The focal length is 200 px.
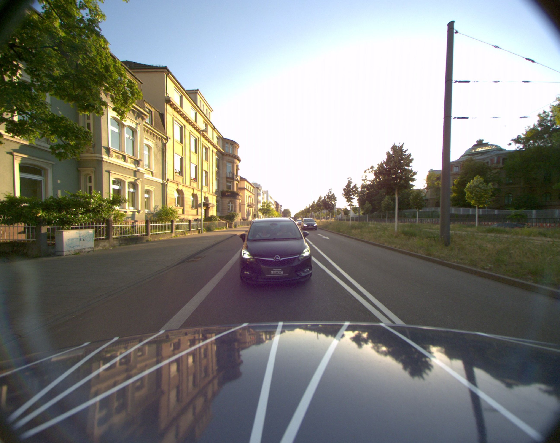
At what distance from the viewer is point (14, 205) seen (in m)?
7.07

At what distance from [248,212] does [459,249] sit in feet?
175

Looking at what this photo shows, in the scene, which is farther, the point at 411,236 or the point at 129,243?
the point at 411,236

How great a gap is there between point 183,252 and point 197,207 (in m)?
18.6

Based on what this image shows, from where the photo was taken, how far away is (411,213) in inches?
2287

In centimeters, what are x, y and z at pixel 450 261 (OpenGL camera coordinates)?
(545, -122, -631)

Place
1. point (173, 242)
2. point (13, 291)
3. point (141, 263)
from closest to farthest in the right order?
point (13, 291)
point (141, 263)
point (173, 242)

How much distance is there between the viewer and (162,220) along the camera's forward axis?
15492mm

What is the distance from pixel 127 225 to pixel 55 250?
16.4 ft

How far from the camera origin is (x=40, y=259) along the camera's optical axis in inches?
275

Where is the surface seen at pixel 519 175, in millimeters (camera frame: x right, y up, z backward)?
(66559, 13521, -54919)

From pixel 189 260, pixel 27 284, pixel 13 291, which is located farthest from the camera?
pixel 189 260

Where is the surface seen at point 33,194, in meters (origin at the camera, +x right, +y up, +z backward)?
(-13.29, 1.57, -10.54)

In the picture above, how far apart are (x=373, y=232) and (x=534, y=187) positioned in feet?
249

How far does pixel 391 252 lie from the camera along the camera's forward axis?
8.79 meters

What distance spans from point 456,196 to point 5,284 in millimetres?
71500

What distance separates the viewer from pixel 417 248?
8335 mm

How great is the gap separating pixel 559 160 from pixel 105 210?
7967cm

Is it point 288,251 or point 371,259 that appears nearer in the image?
point 288,251

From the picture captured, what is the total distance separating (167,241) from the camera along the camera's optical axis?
13.2 m

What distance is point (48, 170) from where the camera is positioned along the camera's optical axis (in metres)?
10.2

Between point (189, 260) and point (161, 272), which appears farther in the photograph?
point (189, 260)

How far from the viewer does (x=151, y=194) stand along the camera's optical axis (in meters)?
17.8
